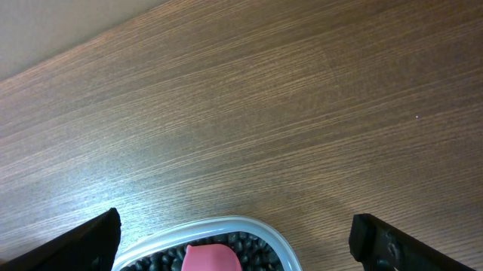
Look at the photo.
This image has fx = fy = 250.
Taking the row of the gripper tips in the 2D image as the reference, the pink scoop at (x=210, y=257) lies below it.
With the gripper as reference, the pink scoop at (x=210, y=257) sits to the left.
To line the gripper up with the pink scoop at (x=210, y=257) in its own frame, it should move 0.9 in left and 3.5 in down.
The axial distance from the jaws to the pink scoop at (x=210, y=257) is 2.3 in.
